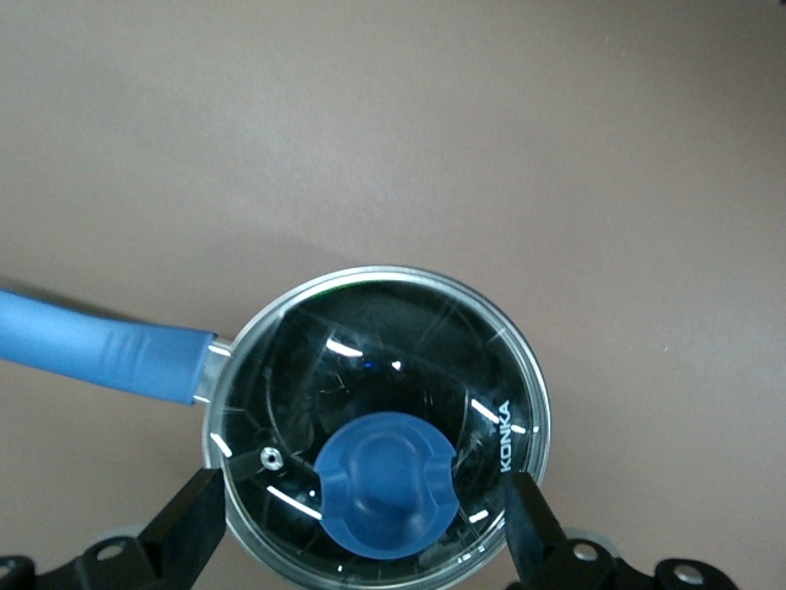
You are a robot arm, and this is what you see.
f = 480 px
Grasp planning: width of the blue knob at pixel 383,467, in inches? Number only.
2.0
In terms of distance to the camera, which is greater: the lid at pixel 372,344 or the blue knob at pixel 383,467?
lid
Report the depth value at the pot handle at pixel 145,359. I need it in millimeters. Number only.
228
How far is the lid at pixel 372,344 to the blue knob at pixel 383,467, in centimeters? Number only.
6.6
